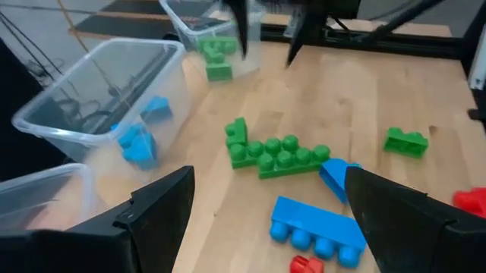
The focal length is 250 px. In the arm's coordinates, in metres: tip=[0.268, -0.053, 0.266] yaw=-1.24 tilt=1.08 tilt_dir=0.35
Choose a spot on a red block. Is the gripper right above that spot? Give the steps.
Red block: pixel (469, 201)
Where the gripper would land: below the picture
Offset right in the picture ~ 0.301 m
Offset up in the picture ~ 0.106 m
Picture right, in the arm's axes = (cos(yaw), sin(yaw)) = (cos(-1.24), sin(-1.24)) = (0.325, -0.946)
Picture up, in the arm's axes = (-sin(yaw), cos(yaw)) = (0.946, 0.325)
Move = offset right * picture right + offset up * picture up = 0.301 * (0.325, -0.946) + 0.106 * (0.946, 0.325) = (0.198, -0.250) m
Goal = tip + move = (0.268, -0.053) + (0.198, -0.250) = (0.466, -0.303) m
Length of the move = sqrt(0.198**2 + (-0.250)**2) = 0.319 m
Lined up (within 0.02 m)? 0.319 >= 0.02, so no
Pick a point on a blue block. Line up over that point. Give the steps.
Blue block: pixel (314, 224)
Where the gripper would land: below the picture
Offset right in the picture ~ 0.076 m
Offset up in the picture ~ 0.080 m
Picture right, in the arm's axes = (cos(yaw), sin(yaw)) = (cos(-1.24), sin(-1.24)) = (0.325, -0.946)
Picture up, in the arm's axes = (-sin(yaw), cos(yaw)) = (0.946, 0.325)
Move = offset right * picture right + offset up * picture up = 0.076 * (0.325, -0.946) + 0.080 * (0.946, 0.325) = (0.100, -0.046) m
Goal = tip + move = (0.268, -0.053) + (0.100, -0.046) = (0.368, -0.099) m
Length of the move = sqrt(0.100**2 + (-0.046)**2) = 0.110 m
Lined up before moving (within 0.02 m)? 0.110 >= 0.02, so no
